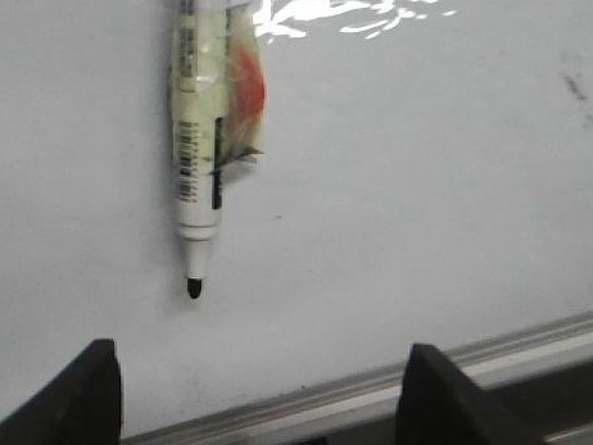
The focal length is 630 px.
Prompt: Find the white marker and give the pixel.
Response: [197, 117]

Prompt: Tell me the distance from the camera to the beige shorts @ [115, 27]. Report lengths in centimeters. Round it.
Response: I'd need a view that shows the beige shorts, and this one doesn't.

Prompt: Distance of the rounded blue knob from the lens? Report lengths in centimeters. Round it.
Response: I can't see the rounded blue knob here.

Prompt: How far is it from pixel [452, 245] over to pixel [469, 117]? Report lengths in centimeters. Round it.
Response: Around 4 cm.

